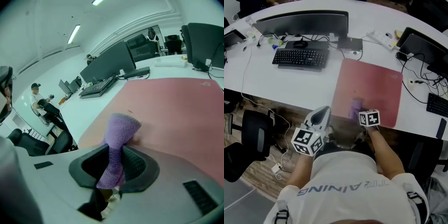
The cloth located at (120,131) — depth? Answer in a sentence.
=> It's about 3.8 inches away.
Tell me how much more distant the spot at pixel (163,69) is than the spot at pixel (146,145). Answer in a sentence.
=> The spot at pixel (163,69) is 7.1 inches farther back.
How far back from the lens is the spot at pixel (100,90)? Answer in a sentence.
=> Its depth is about 15.9 inches.
